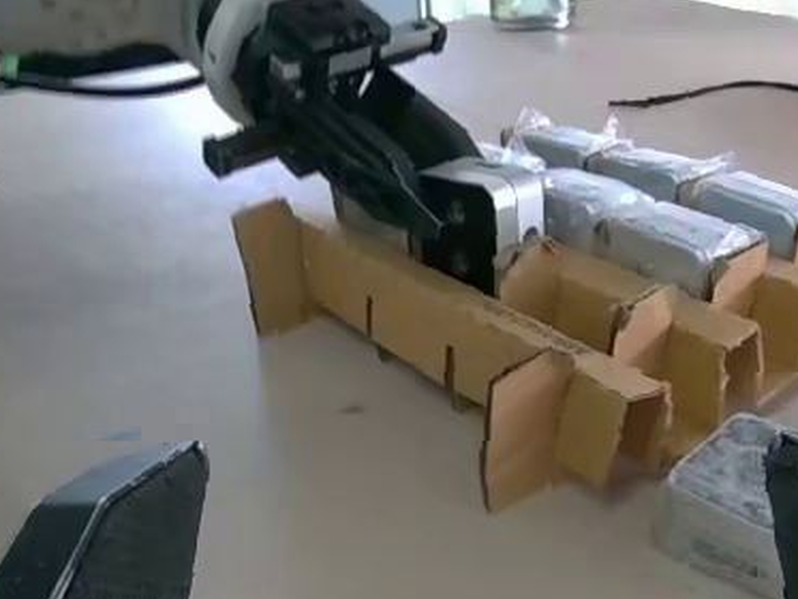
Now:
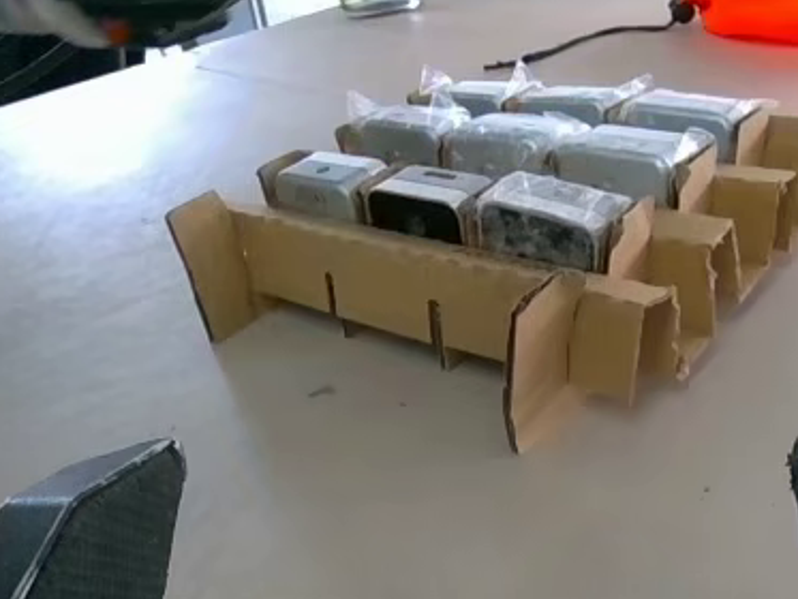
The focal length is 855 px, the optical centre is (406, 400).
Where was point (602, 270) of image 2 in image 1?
[608, 351]
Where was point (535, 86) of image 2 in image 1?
[624, 145]
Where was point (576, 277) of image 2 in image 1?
[570, 356]
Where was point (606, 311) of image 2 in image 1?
[592, 395]
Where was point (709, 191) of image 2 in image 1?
[752, 288]
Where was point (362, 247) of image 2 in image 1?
[399, 281]
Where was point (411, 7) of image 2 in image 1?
[559, 26]
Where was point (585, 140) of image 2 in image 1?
[638, 215]
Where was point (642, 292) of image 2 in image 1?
[633, 383]
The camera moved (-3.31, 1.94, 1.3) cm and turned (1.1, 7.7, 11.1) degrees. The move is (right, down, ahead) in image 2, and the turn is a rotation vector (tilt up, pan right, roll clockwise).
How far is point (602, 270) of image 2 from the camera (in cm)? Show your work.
Match in image 1: (608, 351)
Lens distortion: small
With the camera's turn undone = (608, 351) rotated by (-1.1, -7.7, -11.1) degrees = (479, 342)
Parallax in x = 479 − 602 = -123 px
Pixels from centre = 479 − 406 = 73 px
Depth = (focal length × move right − pixels from centre × move ahead) / parallax = (855 × (-3.31) − 73 × 1.3) / (-123) = (-2830.05 − 94.9) / (-123) = -2924.95 / (-123) = 23.8 cm
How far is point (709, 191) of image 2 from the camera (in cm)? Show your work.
Match in image 1: (752, 288)
Lens distortion: small
With the camera's turn undone = (752, 288) rotated by (-1.1, -7.7, -11.1) degrees = (600, 258)
Parallax in x = 600 − 709 = -109 px
Pixels from centre = 600 − 406 = 194 px
Depth = (focal length × move right − pixels from centre × move ahead) / parallax = (855 × (-3.31) − 194 × 1.3) / (-109) = (-2830.05 − 252.2) / (-109) = -3082.25 / (-109) = 28.3 cm
